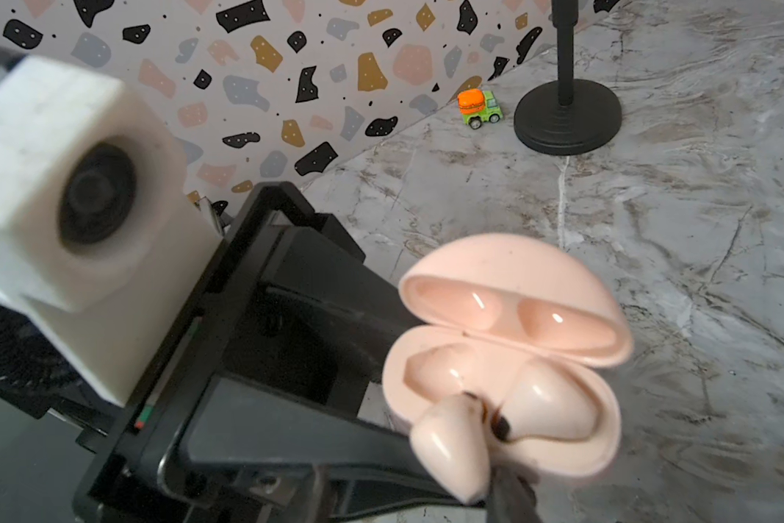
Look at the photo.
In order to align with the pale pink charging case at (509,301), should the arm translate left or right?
Right.

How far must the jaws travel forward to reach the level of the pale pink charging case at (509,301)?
20 mm.

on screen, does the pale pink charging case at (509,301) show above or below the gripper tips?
Above.

